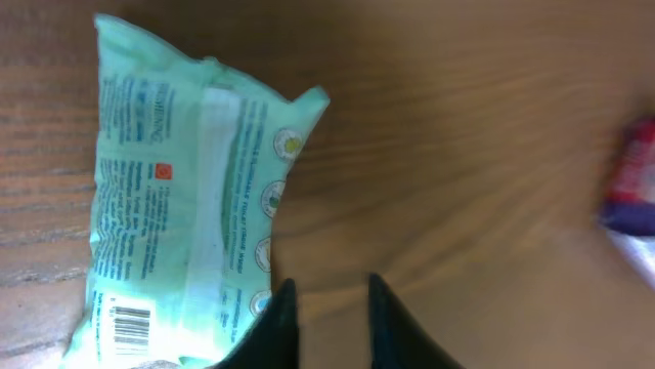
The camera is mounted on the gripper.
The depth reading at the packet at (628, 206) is 11 in.
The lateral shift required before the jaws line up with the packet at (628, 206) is 10 in to the right.
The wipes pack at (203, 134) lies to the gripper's left.
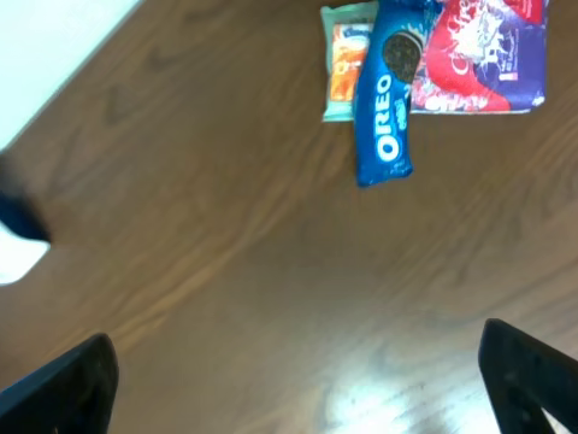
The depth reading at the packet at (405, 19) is 14 in.
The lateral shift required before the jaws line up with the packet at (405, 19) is 4 in to the right.
